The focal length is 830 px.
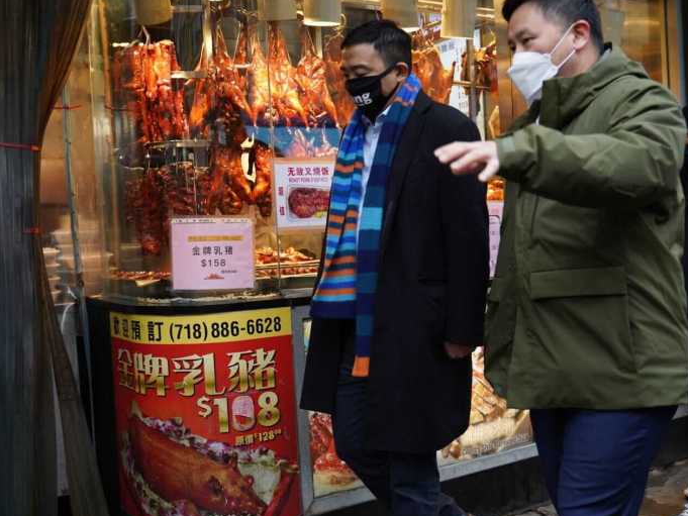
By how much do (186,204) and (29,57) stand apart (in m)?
1.14

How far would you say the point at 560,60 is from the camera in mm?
2268

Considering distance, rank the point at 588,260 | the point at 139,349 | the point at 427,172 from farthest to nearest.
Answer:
1. the point at 139,349
2. the point at 427,172
3. the point at 588,260

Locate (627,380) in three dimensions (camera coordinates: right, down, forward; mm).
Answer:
(731, 315, 2155)

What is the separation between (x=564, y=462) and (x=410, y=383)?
0.60 m

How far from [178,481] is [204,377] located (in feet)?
1.50

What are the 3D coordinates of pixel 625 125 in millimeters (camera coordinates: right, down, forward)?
(692, -325, 2057)

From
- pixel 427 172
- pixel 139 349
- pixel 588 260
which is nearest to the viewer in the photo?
pixel 588 260

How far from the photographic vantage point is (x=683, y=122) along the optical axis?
2.14 metres

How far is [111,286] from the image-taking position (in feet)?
13.2

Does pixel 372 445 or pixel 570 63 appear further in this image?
pixel 372 445

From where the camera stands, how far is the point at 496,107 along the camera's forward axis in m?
5.09

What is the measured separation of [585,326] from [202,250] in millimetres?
1883

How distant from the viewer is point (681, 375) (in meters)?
2.20

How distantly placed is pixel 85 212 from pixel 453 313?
7.40ft

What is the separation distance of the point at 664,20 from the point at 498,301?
12.7 ft

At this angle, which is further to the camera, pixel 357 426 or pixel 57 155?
pixel 57 155

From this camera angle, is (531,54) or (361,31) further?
(361,31)

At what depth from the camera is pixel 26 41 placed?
276 centimetres

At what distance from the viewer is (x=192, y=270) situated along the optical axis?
11.8ft

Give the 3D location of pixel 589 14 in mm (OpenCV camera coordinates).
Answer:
(669, -663, 2280)

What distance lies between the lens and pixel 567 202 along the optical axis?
6.46 feet

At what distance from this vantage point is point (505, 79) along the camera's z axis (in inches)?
201
